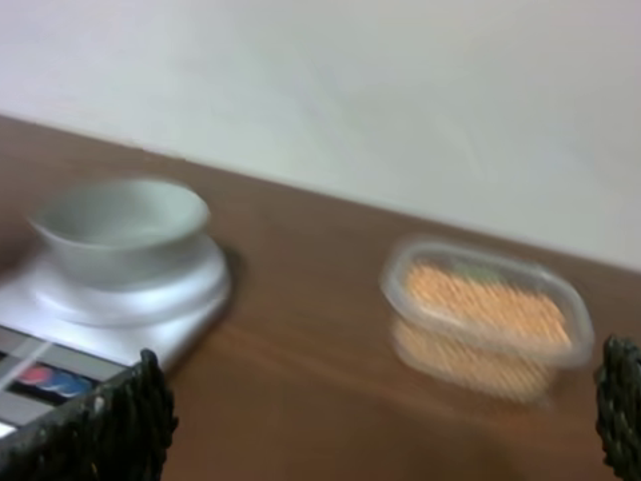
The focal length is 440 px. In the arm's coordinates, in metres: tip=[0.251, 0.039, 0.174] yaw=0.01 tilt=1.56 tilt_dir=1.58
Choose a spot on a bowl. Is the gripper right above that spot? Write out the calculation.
Bowl: at (124, 229)
Where the gripper would land: below the image
Gap right in the image ≈ -0.209 m
Gap up in the image ≈ 0.281 m
Image right, in the arm's axes = (cos(yaw), sin(yaw)) = (cos(0.01), sin(0.01)) = (1.000, 0.010)
Image up, in the arm's axes = (-sin(yaw), cos(yaw)) = (-0.010, 1.000)
Move = gap right × image right + gap up × image up = -0.209 × (1.000, 0.010) + 0.281 × (-0.010, 1.000) = (-0.212, 0.279) m
Target = tip + move = (0.251, 0.039) + (-0.212, 0.279) = (0.039, 0.318) m
Distance to move = √((-0.212)² + 0.279²) = 0.350 m
Lined up (within 0.02 m)? 0.350 ≥ 0.02, so no
